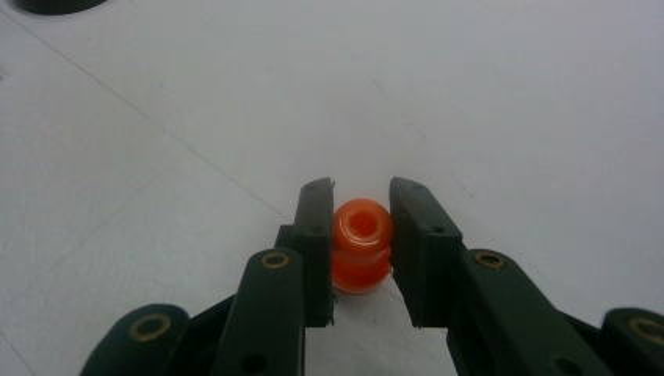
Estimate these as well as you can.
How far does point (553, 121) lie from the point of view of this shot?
0.166 m
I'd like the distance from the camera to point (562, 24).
0.201 m
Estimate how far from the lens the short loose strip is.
no short loose strip in view
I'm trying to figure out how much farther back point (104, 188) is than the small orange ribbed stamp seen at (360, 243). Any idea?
0.054 m
